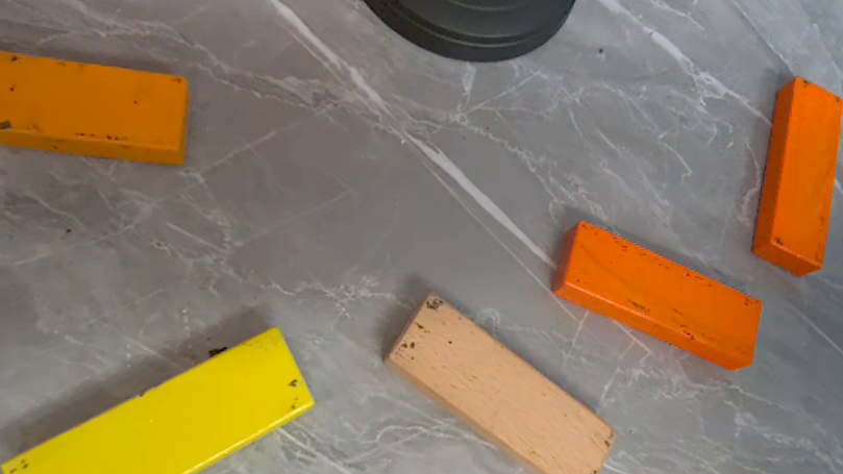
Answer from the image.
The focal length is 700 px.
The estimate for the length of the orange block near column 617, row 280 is 9cm.
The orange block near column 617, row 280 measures 3cm across.
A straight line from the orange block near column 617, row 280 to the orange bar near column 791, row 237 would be 9cm long.
